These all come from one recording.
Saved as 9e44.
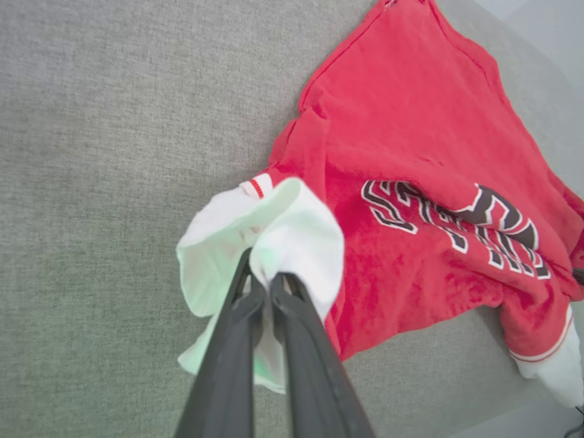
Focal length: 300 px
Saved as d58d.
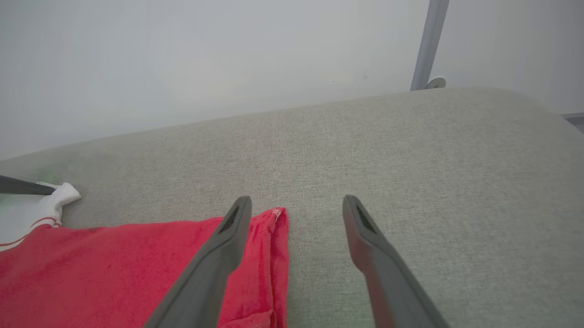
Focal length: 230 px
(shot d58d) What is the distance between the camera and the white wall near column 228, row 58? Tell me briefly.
Depth: 44.0 cm.
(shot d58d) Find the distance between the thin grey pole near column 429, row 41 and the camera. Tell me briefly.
Somewhere near 43.6 cm.
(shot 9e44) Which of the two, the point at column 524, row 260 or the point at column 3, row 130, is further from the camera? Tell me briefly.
That's the point at column 524, row 260.
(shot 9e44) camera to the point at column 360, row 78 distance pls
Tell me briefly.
19.8 cm.
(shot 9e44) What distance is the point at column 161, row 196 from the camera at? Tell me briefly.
Estimated at 13.0 cm.
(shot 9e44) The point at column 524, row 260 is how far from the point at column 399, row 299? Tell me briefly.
Somewhere around 11.9 cm.
